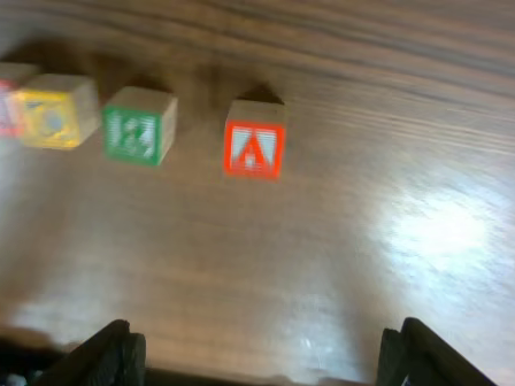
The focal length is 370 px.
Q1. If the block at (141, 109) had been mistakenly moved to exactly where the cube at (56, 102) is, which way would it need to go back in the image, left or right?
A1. right

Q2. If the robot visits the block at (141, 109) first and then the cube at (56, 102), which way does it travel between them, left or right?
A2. left

